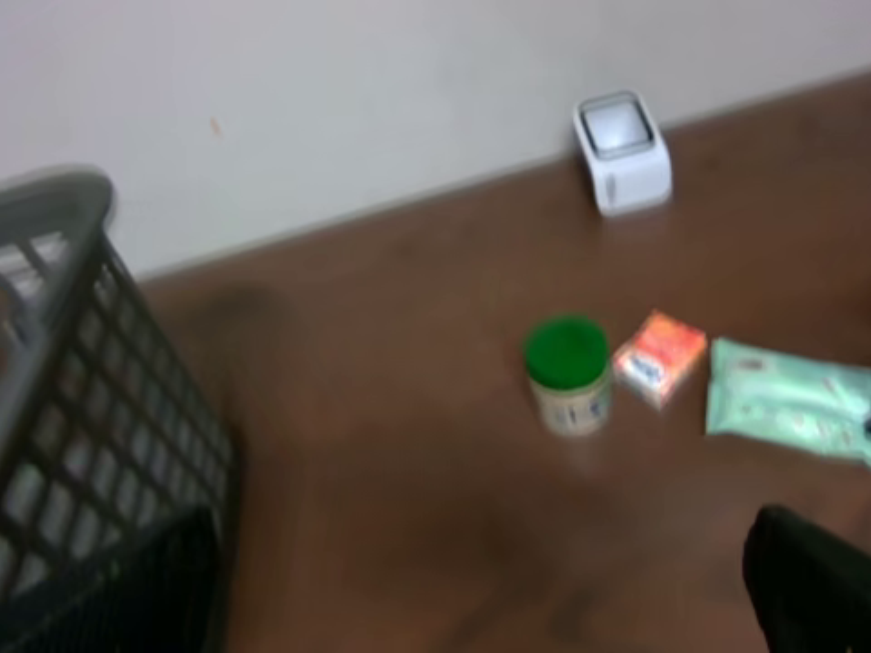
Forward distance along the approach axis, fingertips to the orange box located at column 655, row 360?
37.1 cm
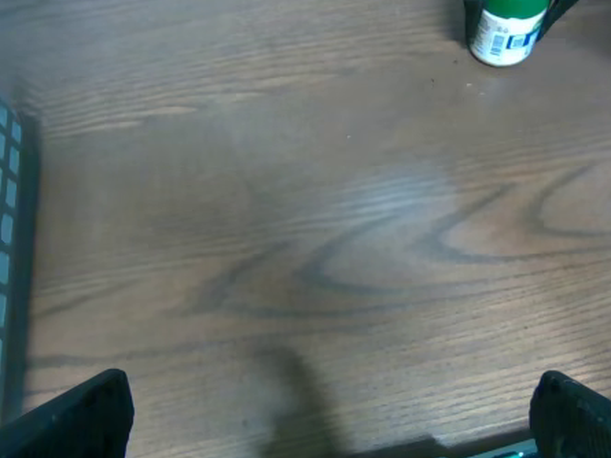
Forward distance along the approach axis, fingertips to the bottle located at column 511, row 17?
39.8 cm
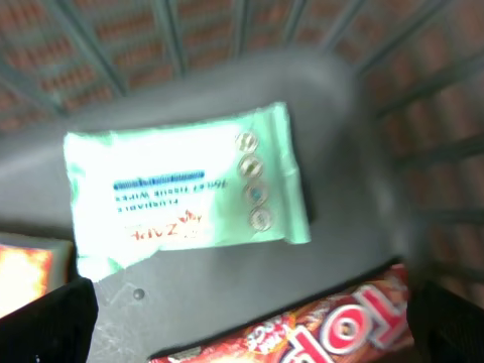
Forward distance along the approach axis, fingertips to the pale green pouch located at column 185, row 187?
9.2 cm
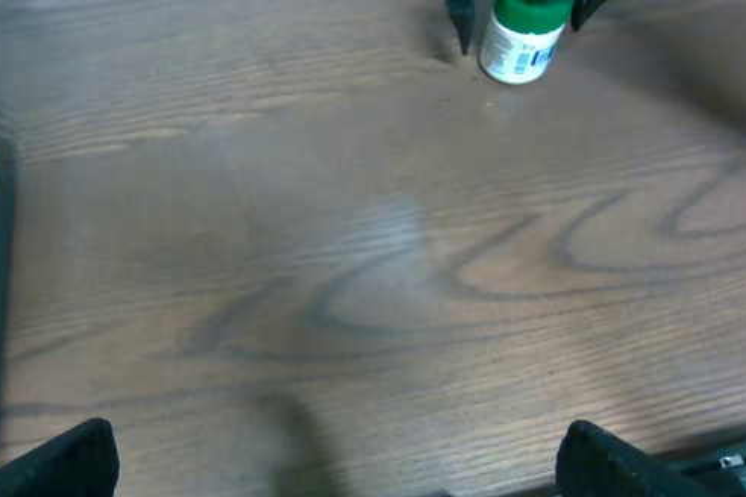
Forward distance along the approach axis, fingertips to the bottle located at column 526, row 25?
40.2 cm
